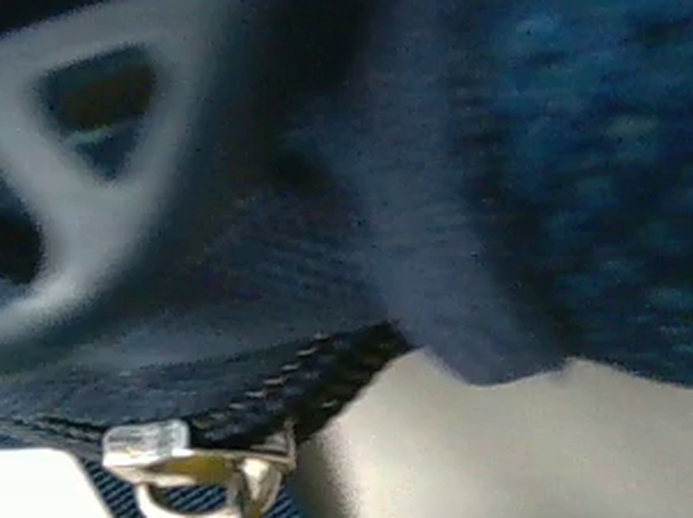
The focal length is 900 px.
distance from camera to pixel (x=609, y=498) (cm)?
11.9 centimeters
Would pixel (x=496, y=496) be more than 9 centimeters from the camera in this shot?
yes
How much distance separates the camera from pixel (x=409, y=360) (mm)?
137 millimeters
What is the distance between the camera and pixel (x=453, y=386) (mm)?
133 millimeters
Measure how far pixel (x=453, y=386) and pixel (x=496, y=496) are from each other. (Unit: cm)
1.7 centimeters
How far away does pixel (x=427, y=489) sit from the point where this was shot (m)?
0.128 meters
